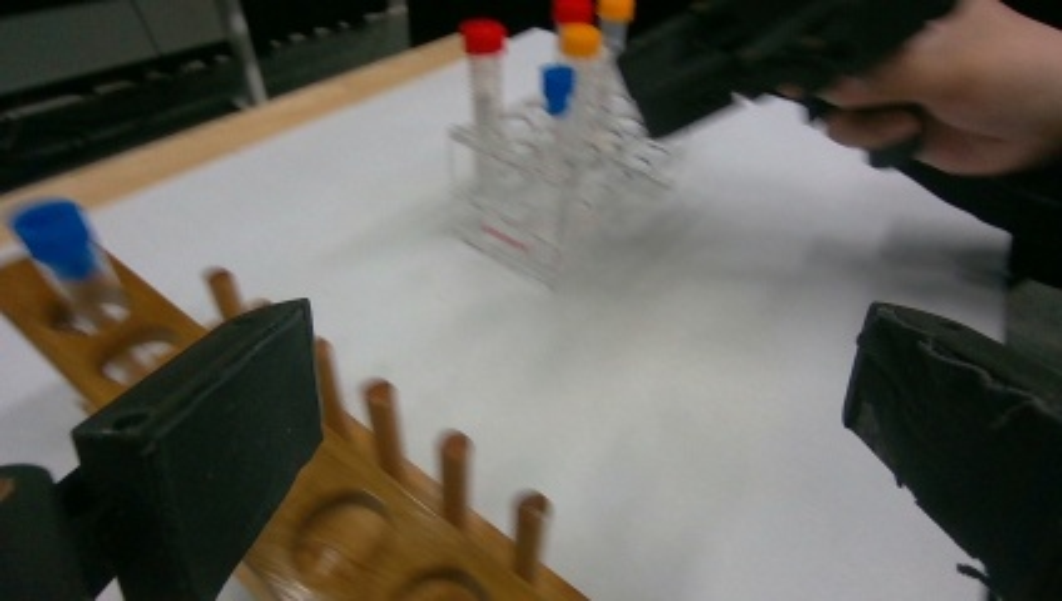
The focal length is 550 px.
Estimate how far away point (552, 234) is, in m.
0.318
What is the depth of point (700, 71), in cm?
21.7
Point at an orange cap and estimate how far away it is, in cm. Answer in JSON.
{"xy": [579, 36], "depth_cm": 28.4}
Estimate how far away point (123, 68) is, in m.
1.813
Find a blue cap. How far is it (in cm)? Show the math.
Pixel: (48, 226)
Edges: (37, 202), (75, 278)
Span in the image = √((75 − 37)² + (278 − 202)²) = 85 px
Real span ≈ 2.2 cm
Depth = focal length × real span / span in the image = 550 × 2.2 / 85 = 14.2 cm
